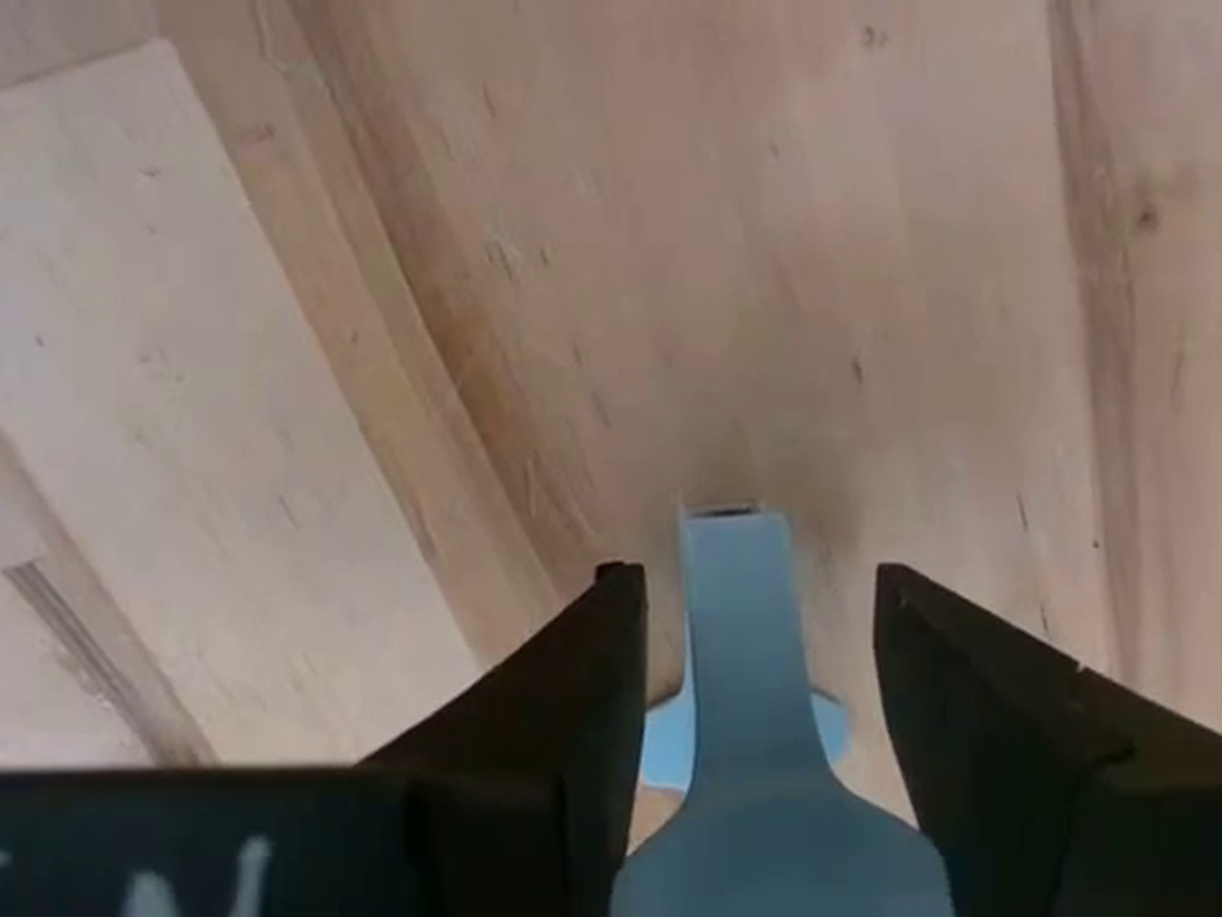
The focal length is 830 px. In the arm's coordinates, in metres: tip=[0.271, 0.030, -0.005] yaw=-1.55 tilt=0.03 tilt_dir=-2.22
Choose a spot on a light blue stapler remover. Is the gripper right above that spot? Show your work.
Light blue stapler remover: at (734, 648)
Spot straight below the gripper: (767, 611)
Offset right in the picture ≈ -0.006 m
Offset up in the picture ≈ 0.004 m
Picture right, in the arm's axes = (cos(yaw), sin(yaw)) = (cos(-1.55), sin(-1.55)) = (0.021, -1.000)
Picture up, in the arm's axes = (-sin(yaw), cos(yaw)) = (1.000, 0.021)
Move = offset right × picture right + offset up × picture up = -0.006 × (0.021, -1.000) + 0.004 × (1.000, 0.021) = (0.004, 0.006) m
Goal = tip + move = (0.271, 0.030) + (0.004, 0.006) = (0.275, 0.036) m
Distance to move = √(0.004² + 0.006²) = 0.007 m
Lined up (within 0.02 m)? 0.007 < 0.02, so yes
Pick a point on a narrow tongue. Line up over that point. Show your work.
Narrow tongue: at (724, 546)
Spot straight below the gripper: (767, 611)
Offset right in the picture ≈ -0.007 m
Offset up in the picture ≈ 0.012 m
Picture right, in the arm's axes = (cos(yaw), sin(yaw)) = (cos(-1.55), sin(-1.55)) = (0.021, -1.000)
Picture up, in the arm's axes = (-sin(yaw), cos(yaw)) = (1.000, 0.021)
Move = offset right × picture right + offset up × picture up = -0.007 × (0.021, -1.000) + 0.012 × (1.000, 0.021) = (0.012, 0.007) m
Goal = tip + move = (0.271, 0.030) + (0.012, 0.007) = (0.283, 0.037) m
Distance to move = √(0.012² + 0.007²) = 0.014 m
Lined up to begin with (within 0.02 m)? 0.014 < 0.02, so yes
